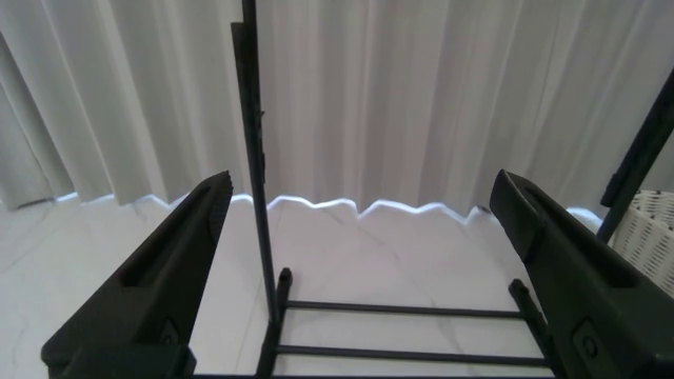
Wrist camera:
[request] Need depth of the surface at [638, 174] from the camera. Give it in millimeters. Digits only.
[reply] 644
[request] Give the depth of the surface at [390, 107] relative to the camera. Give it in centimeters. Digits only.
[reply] 125.2
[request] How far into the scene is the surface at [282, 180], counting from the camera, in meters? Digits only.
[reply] 1.421
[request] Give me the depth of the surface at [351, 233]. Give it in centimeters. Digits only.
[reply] 131.2
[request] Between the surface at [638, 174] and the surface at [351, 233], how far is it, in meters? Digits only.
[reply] 0.863
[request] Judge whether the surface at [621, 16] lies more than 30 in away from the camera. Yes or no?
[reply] yes
